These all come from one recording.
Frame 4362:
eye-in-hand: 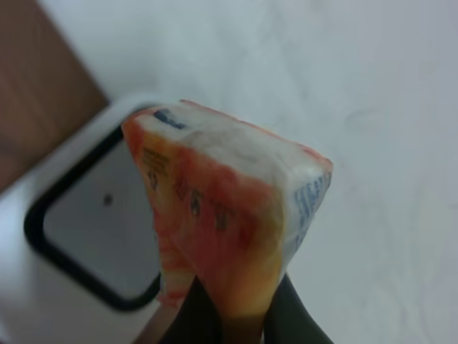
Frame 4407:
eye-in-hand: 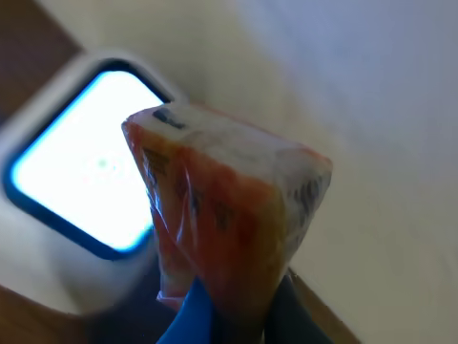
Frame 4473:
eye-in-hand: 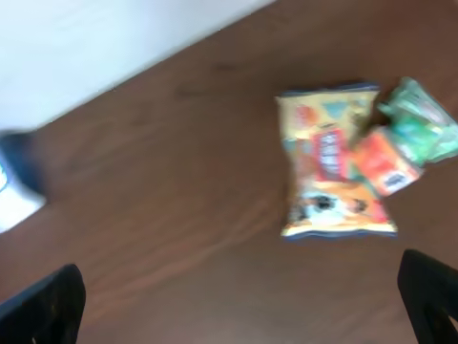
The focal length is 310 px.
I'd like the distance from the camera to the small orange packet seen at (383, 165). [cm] 36.8 centimetres
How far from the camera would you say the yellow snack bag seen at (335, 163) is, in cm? 41.4 centimetres
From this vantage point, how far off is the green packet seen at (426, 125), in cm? 39.1 centimetres
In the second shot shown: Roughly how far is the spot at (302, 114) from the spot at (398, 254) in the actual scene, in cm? 13.8 centimetres
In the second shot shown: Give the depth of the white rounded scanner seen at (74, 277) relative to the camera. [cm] 12.9 centimetres
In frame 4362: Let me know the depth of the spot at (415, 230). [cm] 19.7 centimetres
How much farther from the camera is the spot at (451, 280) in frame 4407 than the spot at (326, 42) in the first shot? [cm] 6.6 centimetres
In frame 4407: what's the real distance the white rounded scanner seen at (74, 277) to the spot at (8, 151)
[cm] 5.7 centimetres
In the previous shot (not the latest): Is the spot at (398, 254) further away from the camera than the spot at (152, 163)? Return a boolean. True
